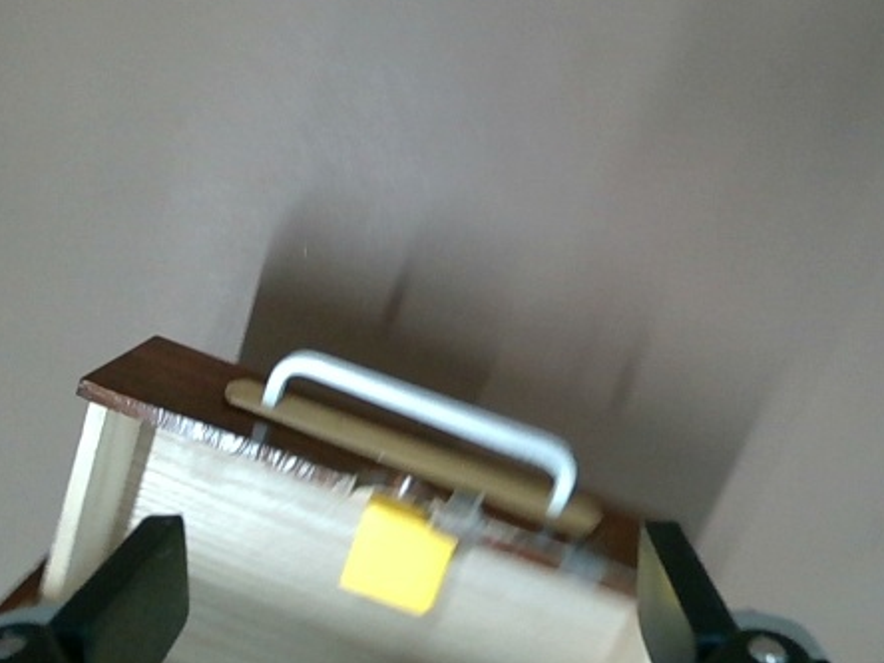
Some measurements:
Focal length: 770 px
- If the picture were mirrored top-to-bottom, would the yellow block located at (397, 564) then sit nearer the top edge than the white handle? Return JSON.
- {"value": "yes"}
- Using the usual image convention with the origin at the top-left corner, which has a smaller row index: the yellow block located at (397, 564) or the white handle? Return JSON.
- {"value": "the white handle"}
